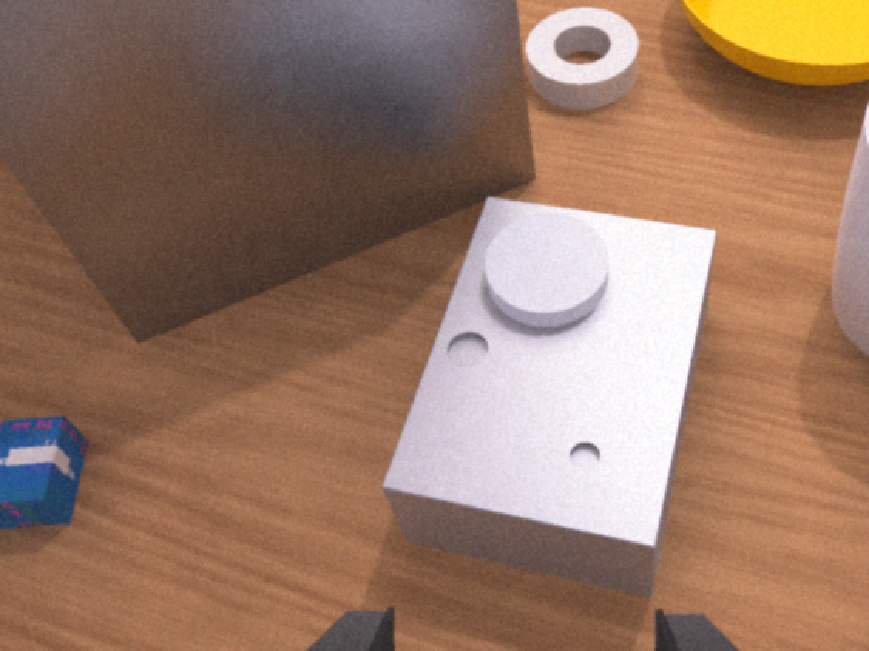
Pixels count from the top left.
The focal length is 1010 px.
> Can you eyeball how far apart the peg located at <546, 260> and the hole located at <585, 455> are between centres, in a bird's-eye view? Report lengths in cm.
~8.4 cm
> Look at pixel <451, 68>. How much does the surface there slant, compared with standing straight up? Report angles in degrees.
~0 degrees
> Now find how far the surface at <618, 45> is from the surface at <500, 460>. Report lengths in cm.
~27.2 cm
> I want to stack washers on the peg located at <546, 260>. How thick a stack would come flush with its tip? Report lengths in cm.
~1.0 cm
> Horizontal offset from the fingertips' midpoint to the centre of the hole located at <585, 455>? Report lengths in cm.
~12.3 cm
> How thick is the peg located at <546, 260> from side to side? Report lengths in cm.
~5.1 cm
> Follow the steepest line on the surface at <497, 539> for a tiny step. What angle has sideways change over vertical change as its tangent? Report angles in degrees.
~0 degrees
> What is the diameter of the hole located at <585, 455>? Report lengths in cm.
~1.2 cm
